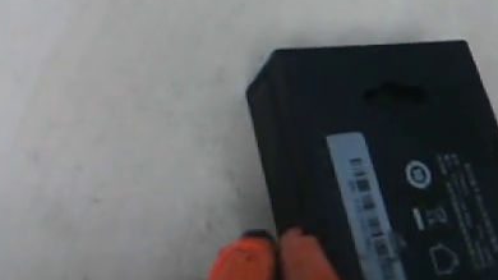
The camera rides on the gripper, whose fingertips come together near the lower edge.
sideways and up-down TCP shift to the black network box near 387,161:
2.2 centimetres to the right; 1.5 centimetres up
the black network box near 387,161 along-axis distance ahead of gripper:
1.9 centimetres
